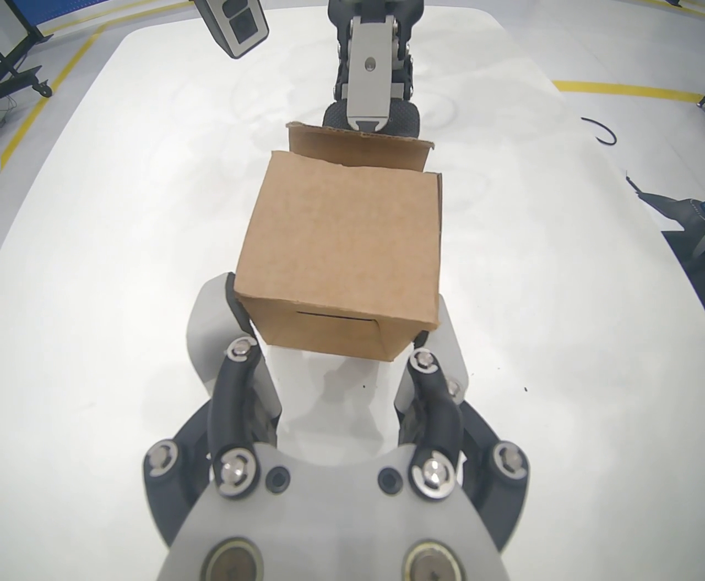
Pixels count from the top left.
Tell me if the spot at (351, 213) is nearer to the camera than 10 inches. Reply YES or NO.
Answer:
YES.
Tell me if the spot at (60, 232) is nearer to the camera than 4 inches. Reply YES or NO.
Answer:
NO.
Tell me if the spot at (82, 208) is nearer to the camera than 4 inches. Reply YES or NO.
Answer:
NO.
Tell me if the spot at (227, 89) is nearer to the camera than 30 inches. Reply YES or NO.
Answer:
YES.
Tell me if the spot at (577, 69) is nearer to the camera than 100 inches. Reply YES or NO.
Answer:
YES.
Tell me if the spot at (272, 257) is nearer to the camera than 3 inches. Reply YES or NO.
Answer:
NO.
